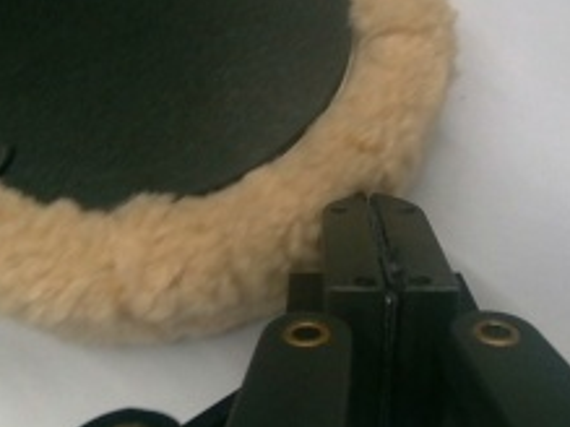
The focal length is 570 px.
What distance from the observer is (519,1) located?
0.500 ft

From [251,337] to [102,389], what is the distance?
33 mm

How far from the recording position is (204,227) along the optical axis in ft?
0.309

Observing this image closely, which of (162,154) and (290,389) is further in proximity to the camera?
(162,154)

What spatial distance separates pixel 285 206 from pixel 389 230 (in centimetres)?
1.9

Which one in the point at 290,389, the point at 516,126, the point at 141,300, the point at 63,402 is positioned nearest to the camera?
the point at 290,389

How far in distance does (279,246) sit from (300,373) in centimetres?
3.4

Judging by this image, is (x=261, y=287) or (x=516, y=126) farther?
(x=516, y=126)

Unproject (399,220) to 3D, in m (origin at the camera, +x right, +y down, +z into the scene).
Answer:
(0.018, 0.001, 0.090)

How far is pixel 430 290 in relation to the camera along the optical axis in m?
0.073

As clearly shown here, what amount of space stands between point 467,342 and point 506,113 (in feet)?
0.284

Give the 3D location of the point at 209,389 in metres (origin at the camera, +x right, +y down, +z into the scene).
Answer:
(-0.012, 0.029, 0.094)

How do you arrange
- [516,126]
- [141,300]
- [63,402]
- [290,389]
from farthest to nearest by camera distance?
1. [516,126]
2. [63,402]
3. [141,300]
4. [290,389]

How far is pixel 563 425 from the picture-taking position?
5.2cm

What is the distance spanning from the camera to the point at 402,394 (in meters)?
0.075

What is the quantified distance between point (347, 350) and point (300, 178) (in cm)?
3.9

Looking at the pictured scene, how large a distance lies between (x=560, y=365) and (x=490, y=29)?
0.112 metres

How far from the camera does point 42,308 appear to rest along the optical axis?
91mm

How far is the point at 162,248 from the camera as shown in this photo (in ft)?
0.305

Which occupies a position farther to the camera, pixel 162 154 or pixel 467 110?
pixel 467 110

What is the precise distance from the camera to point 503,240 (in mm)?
119

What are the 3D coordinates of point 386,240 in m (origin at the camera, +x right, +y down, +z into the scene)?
(0.015, 0.004, 0.085)

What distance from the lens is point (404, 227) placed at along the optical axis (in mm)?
87
